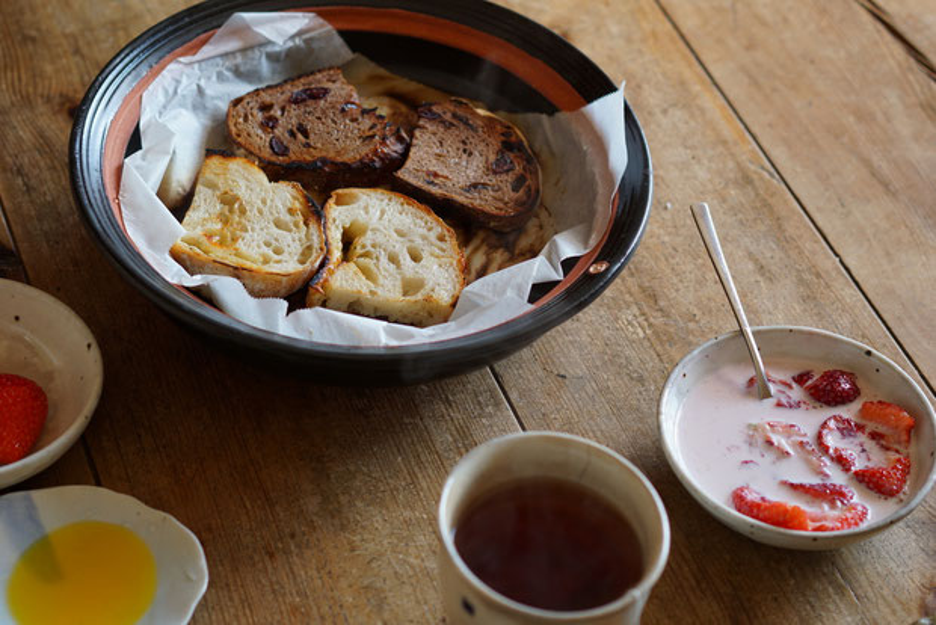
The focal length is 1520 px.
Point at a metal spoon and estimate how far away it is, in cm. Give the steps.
Location: (731, 292)
Endpoints: (698, 204), (769, 396)
Span in pixels = sqrt((769 - 698)^2 + (396 - 204)^2) = 205 px
Physical span ≈ 9.4 cm
Depth = focal length * physical span / span in pixels = 1520 * 9.4 / 205 = 69.7 cm
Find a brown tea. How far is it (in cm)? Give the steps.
Location: (550, 545)
Endpoints: (456, 524), (642, 566)
Span in pixels = sqrt((642 - 456)^2 + (566 - 524)^2) = 191 px
Physical span ≈ 7.1 cm
Depth = focal length * physical span / span in pixels = 1520 * 7.1 / 191 = 56.5 cm
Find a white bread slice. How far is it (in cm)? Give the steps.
Location: (388, 258)
Endpoints: (325, 225), (458, 296)
Span in pixels = sqrt((458 - 325)^2 + (296 - 225)^2) = 151 px
Physical span ≈ 7.1 cm
Depth = focal length * physical span / span in pixels = 1520 * 7.1 / 151 = 71.5 cm
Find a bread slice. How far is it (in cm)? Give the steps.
Location: (316, 132)
Endpoints: (228, 110), (405, 151)
Span in pixels = sqrt((405 - 228)^2 + (151 - 110)^2) = 182 px
Physical span ≈ 9.1 cm
Depth = focal length * physical span / span in pixels = 1520 * 9.1 / 182 = 76.0 cm
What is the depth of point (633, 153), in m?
0.721
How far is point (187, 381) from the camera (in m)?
0.687
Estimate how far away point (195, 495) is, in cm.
64.7
